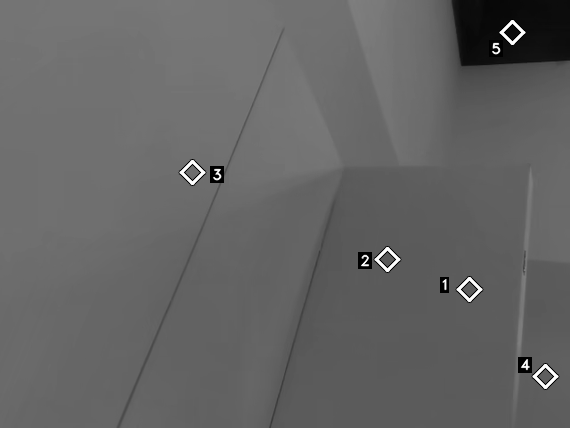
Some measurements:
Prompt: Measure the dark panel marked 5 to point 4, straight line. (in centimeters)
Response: 155.9 cm

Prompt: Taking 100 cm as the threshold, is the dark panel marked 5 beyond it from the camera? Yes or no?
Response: yes

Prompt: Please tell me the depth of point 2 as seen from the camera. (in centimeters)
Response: 102.8 cm

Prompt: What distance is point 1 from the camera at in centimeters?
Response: 95.0 cm

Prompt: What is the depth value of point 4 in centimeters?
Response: 182.1 cm

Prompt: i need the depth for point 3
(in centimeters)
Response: 70.9 cm

